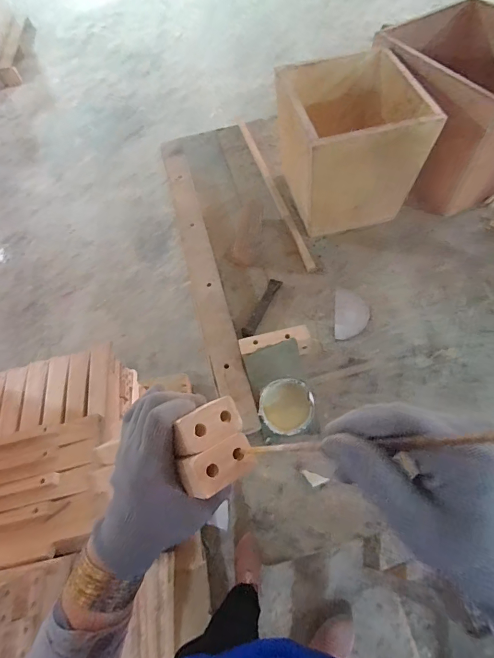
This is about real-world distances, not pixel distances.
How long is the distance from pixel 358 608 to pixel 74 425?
99.5 centimetres

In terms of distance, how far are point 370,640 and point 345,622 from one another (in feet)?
0.25

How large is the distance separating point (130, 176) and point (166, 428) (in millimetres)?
2354

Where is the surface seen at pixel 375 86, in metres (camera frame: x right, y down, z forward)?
(0.268, -0.507, 0.766)

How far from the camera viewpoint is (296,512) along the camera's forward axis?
1.770 feet

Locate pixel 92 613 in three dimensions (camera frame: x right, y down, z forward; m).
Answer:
(-0.114, 0.211, 0.271)

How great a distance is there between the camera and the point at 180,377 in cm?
135.8

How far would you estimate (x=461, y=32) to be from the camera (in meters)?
0.81

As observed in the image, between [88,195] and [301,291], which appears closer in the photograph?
[301,291]

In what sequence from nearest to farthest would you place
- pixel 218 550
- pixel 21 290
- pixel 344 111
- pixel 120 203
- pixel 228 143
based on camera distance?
1. pixel 344 111
2. pixel 228 143
3. pixel 218 550
4. pixel 21 290
5. pixel 120 203

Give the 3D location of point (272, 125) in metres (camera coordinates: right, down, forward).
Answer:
(0.074, -0.592, 1.063)

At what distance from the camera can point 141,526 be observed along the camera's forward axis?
27.0cm

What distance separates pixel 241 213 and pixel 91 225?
1.54 metres

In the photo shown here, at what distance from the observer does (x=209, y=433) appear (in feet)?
0.89

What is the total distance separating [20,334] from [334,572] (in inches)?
62.34

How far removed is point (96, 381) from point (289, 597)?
0.91 meters

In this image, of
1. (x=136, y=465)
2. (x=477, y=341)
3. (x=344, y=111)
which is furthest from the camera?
(x=344, y=111)

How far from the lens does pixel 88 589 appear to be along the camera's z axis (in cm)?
27.4

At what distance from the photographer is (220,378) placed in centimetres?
60.5

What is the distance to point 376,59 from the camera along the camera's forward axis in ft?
2.39

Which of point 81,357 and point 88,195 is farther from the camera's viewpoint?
point 88,195

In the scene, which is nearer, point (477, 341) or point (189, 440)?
point (189, 440)

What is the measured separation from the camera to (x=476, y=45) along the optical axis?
0.81m
